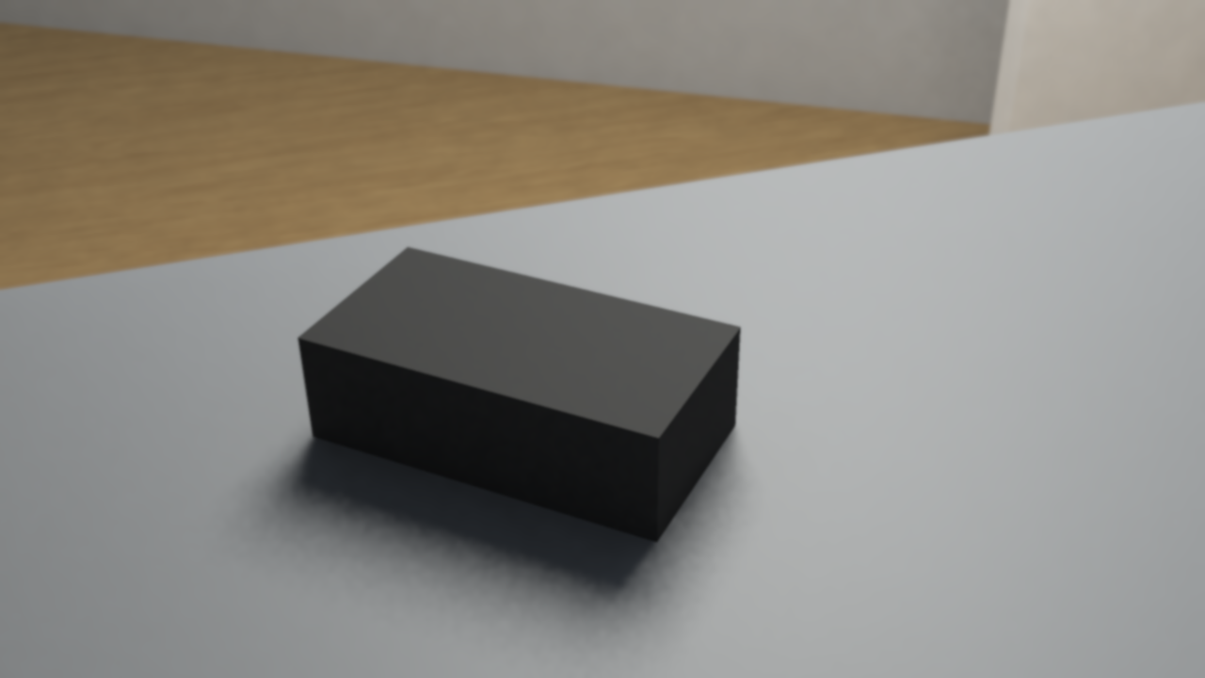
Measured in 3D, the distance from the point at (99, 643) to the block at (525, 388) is eight centimetres.
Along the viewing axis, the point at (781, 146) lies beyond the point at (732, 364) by two hundred twenty-nine centimetres.
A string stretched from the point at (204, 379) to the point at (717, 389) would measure eleven centimetres.
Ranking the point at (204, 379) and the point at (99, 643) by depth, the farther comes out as the point at (204, 379).
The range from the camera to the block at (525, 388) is twenty-four centimetres.
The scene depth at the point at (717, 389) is twenty-five centimetres.
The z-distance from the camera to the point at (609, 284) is thirty-two centimetres.
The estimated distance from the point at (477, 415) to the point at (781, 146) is two hundred thirty-six centimetres.
